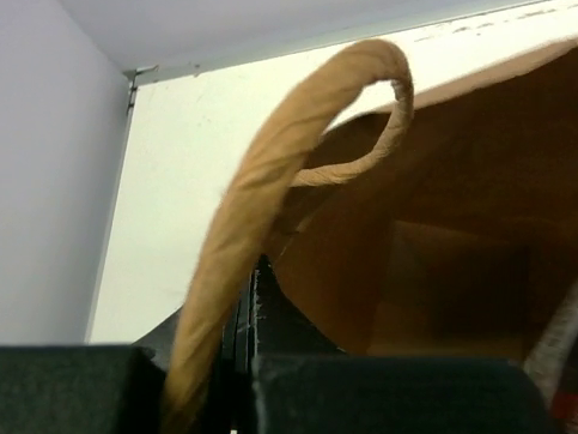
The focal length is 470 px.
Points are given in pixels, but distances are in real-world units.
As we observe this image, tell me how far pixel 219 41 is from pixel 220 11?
0.048 metres

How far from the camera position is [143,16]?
58.3 cm

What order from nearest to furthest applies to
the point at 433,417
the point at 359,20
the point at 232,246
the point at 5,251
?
the point at 433,417
the point at 232,246
the point at 5,251
the point at 359,20

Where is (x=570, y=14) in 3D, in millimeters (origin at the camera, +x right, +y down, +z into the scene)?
(294, -211, 494)

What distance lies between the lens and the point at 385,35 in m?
0.553

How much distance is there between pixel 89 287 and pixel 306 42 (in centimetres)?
40.2

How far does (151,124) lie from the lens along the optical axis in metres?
0.606

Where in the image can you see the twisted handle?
(273, 160)

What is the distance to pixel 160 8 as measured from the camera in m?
0.573

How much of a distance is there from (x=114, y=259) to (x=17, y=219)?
0.111m

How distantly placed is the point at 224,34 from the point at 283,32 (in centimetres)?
7.8

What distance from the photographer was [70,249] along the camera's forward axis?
53.3 centimetres

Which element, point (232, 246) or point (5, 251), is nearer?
point (232, 246)

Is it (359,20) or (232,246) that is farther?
(359,20)

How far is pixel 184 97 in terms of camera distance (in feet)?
1.997

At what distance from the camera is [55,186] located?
52.5 cm

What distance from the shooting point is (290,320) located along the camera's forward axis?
88 mm

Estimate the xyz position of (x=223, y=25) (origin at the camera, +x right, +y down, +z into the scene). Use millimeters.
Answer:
(-86, -247, 597)
